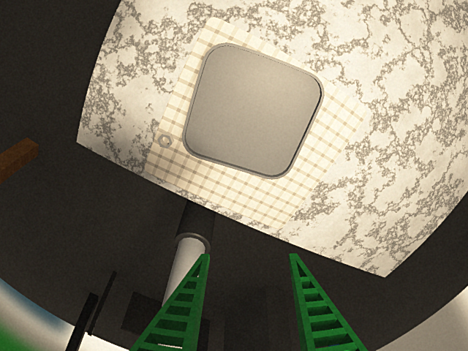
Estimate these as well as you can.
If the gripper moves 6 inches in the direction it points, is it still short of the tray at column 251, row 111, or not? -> yes
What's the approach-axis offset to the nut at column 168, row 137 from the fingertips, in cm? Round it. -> 29 centimeters
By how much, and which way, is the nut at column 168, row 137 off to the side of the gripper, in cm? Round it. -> left by 14 centimeters
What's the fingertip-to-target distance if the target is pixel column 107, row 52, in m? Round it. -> 0.42 meters
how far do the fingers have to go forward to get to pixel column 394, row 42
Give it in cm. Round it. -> 30 centimeters
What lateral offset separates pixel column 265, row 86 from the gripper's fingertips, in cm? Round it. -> right by 3 centimeters
